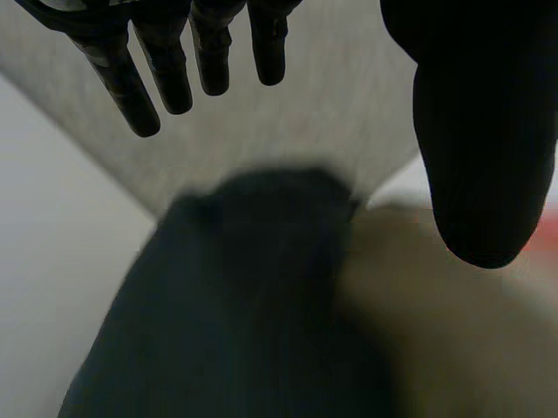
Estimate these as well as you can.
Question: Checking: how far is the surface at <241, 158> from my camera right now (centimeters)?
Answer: approx. 55.3 cm

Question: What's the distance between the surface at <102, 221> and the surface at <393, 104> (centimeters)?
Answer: approx. 47.6 cm

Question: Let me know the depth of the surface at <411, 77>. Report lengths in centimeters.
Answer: approx. 54.6 cm

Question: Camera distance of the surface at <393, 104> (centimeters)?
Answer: approx. 55.6 cm

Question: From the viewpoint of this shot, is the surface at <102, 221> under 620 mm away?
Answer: yes

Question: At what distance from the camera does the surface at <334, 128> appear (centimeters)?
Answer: approx. 55.5 cm

